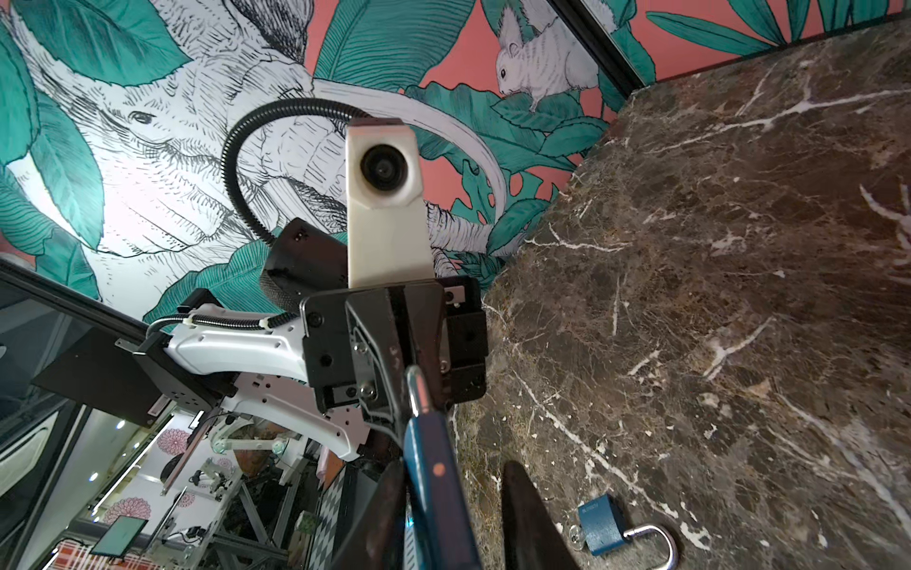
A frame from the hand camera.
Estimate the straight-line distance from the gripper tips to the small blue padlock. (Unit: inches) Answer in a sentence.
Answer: I estimate 10.7 inches.
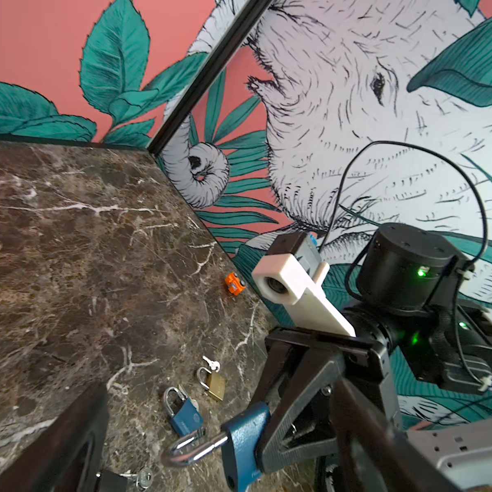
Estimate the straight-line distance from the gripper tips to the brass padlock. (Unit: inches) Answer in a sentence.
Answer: I estimate 14.2 inches.
